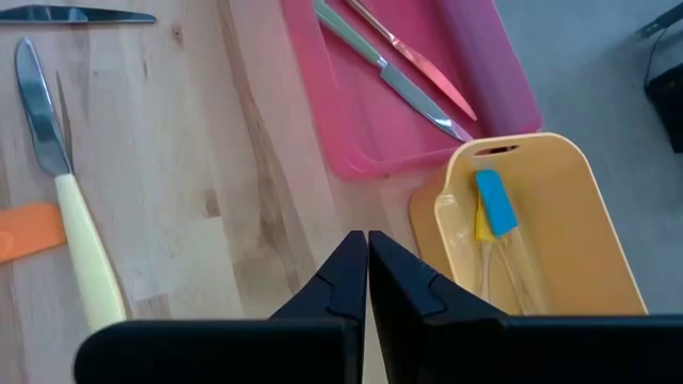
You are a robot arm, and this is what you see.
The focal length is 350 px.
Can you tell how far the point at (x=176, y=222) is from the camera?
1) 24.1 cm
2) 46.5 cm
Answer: 1) 24.1 cm
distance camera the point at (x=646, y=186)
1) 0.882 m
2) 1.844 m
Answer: 2) 1.844 m
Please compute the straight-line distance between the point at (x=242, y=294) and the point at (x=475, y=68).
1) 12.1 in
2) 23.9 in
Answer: 1) 12.1 in
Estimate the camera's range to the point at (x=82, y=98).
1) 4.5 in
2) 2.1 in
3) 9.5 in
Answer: 3) 9.5 in
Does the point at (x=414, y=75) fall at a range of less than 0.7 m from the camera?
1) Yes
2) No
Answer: 1) Yes
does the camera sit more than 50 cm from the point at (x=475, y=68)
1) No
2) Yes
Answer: 1) No
